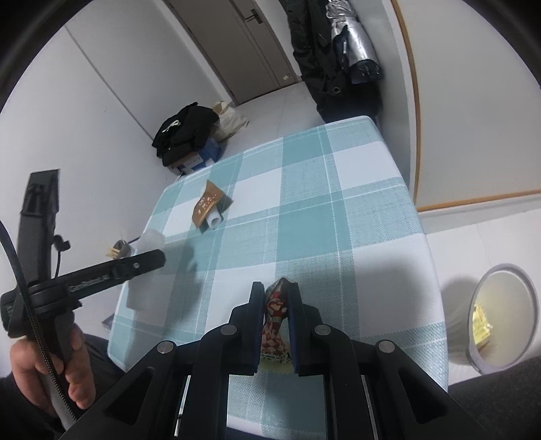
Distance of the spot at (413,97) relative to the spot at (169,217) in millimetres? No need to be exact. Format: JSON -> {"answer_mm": 477}
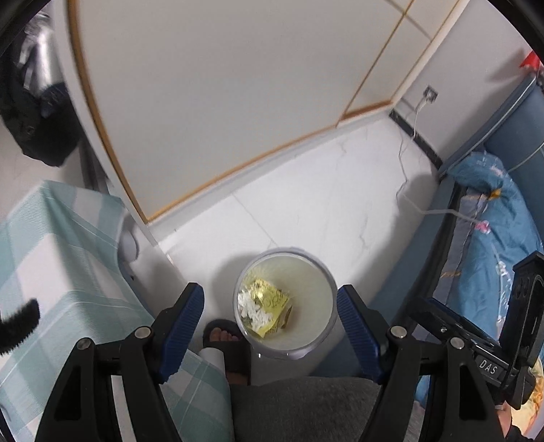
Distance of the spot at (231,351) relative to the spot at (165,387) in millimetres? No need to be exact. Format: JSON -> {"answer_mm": 296}
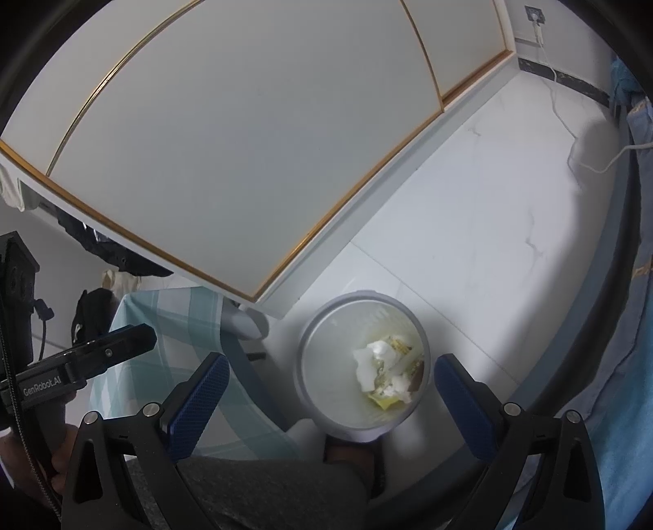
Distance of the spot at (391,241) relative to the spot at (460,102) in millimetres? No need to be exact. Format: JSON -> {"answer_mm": 537}
